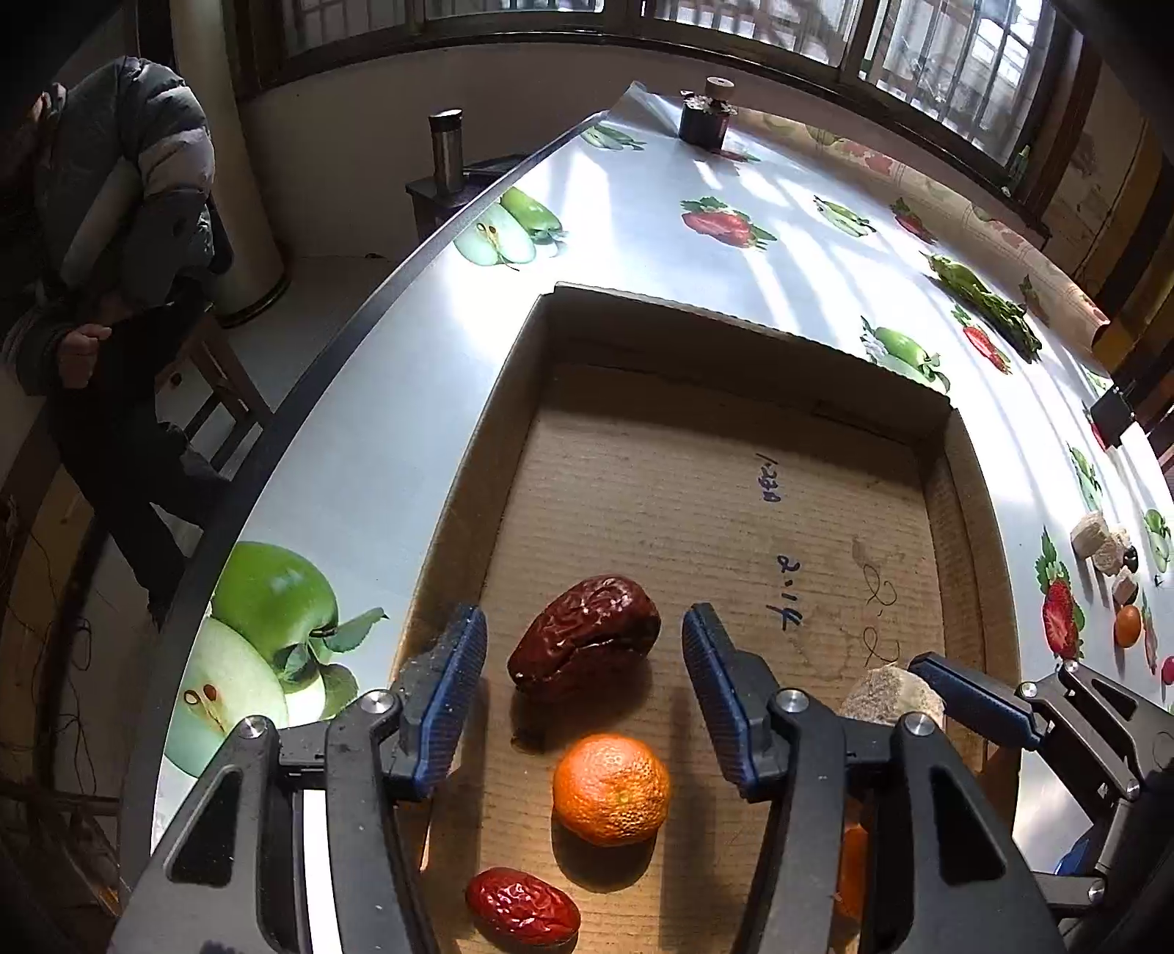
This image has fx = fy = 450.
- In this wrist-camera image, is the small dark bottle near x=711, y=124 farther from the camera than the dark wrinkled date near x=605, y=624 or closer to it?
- Farther
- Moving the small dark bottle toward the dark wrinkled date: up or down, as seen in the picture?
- Down
